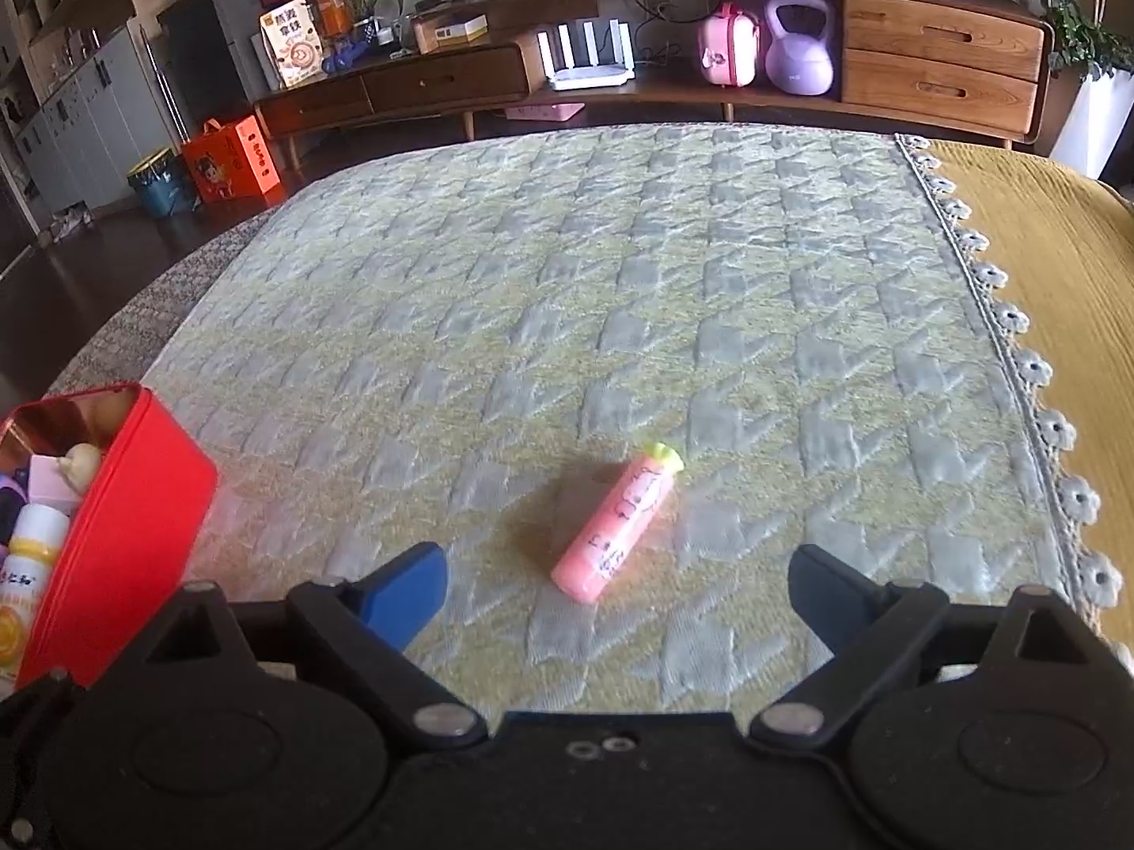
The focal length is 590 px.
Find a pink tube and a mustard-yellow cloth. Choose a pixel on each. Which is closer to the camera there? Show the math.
Pink tube: pixel (600, 549), depth ≈ 18.1 cm
Mustard-yellow cloth: pixel (1101, 250), depth ≈ 27.4 cm
Comparison: 18.1 < 27.4
Closer: pink tube
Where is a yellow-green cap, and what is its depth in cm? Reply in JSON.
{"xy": [661, 453], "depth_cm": 20.2}
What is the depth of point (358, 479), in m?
0.230
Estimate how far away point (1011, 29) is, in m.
0.913
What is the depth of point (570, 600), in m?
0.185
